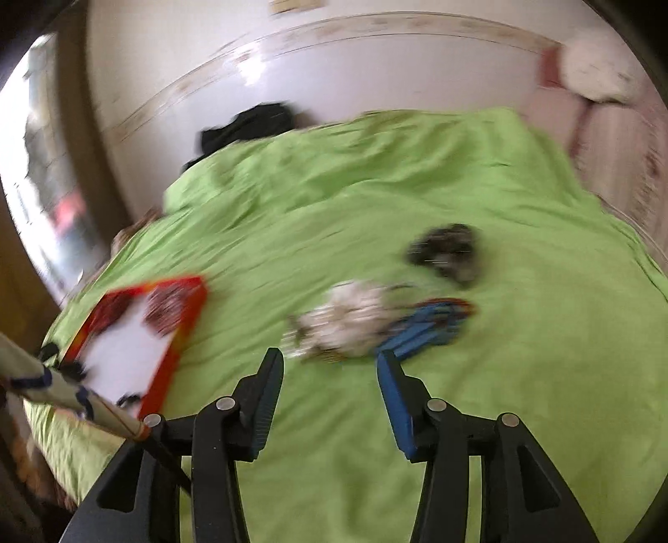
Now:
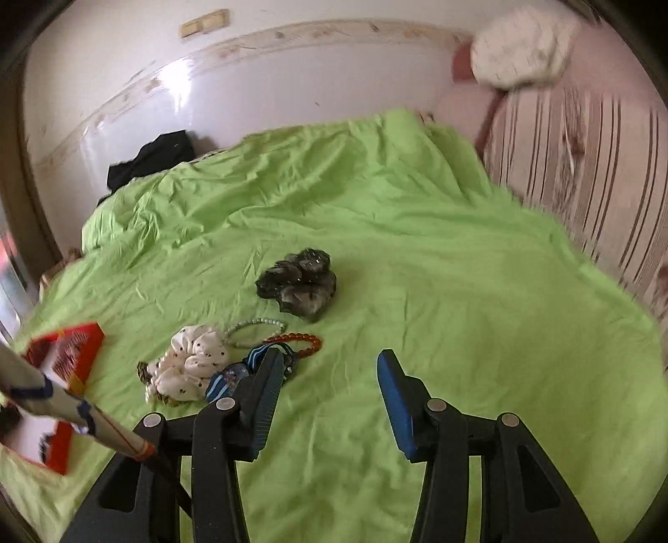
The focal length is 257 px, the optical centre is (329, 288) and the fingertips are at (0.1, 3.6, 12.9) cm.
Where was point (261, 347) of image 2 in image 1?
[425, 307]
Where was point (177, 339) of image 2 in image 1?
[340, 292]
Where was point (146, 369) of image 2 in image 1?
[297, 322]
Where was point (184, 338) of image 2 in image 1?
[352, 291]
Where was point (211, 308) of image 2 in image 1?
[357, 269]
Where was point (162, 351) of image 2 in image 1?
[305, 307]
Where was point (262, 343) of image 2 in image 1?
[422, 303]
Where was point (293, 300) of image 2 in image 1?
[453, 267]
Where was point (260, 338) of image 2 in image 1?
[416, 300]
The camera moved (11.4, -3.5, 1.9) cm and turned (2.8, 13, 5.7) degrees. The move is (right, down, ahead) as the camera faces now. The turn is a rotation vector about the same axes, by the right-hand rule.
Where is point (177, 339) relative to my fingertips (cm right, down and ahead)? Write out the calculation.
Match in image 1: (340, 292)
Lens distortion: too large to triangulate
Estimated depth ≈ 24.1 cm
Right of the camera ≈ -16.6 cm
Down from the camera ≈ 5.5 cm
Offset = (right, down, depth) − fingertips = (-16.6, 5.5, 24.1) − (0.1, 3.6, 12.9) = (-16.7, 1.9, 11.2) cm
Between the fingers? no
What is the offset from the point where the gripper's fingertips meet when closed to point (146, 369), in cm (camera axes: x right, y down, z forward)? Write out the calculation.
Match in image 1: (297, 322)
Lens distortion: too large to triangulate
Estimated depth ≈ 20.7 cm
Right of the camera ≈ -19.0 cm
Down from the camera ≈ 8.4 cm
Offset = (right, down, depth) − fingertips = (-19.0, 8.4, 20.7) − (0.1, 3.6, 12.9) = (-19.1, 4.8, 7.8) cm
Between the fingers? no
